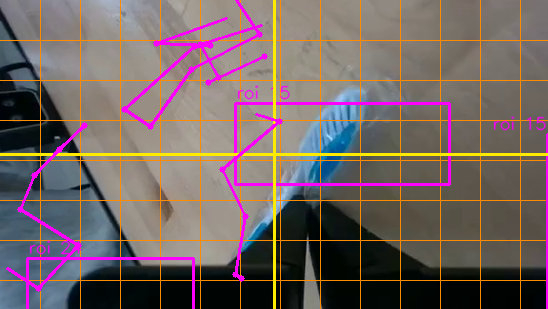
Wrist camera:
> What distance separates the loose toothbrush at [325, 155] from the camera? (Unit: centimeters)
Maybe 9.9 cm.
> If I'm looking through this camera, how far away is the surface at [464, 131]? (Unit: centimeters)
The surface at [464, 131] sits about 7.5 cm away.
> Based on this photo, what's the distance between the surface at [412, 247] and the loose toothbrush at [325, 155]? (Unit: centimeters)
About 4.0 cm, straight-line.
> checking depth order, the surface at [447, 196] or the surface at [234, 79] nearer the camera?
The surface at [447, 196].
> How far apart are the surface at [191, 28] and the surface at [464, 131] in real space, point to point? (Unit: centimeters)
Straight line: 11.5 cm.
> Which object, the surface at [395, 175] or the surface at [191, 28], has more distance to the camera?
The surface at [191, 28] is deeper.
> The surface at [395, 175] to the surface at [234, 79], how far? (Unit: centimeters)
It comes to 7.3 cm.
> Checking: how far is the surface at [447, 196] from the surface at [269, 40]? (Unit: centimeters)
About 7.8 cm apart.
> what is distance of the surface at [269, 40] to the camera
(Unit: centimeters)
10.6 cm from the camera.
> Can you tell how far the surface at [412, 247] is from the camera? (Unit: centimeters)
It's 9.0 cm away.
